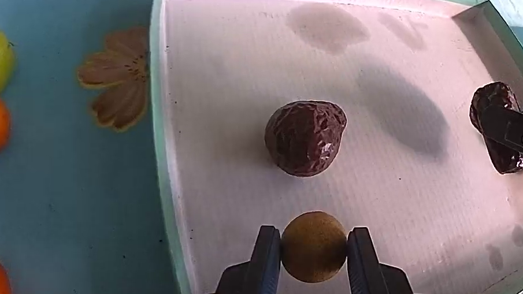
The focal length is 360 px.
<question>Which side of the image, right or left, is farther from the blue flowered cloth near (67, 209)?</question>
<answer>Right.</answer>
<question>Suppose two copies of the white tray near (401, 52) slid sideways at the same speed in opposite directions. Which way, left or right, is the one that exits the photo last going?</question>
<answer>Left.</answer>
<question>To tow the blue flowered cloth near (67, 209) toward the nearer side edge of the picture, do you pull it left?</question>
<answer>Yes.</answer>
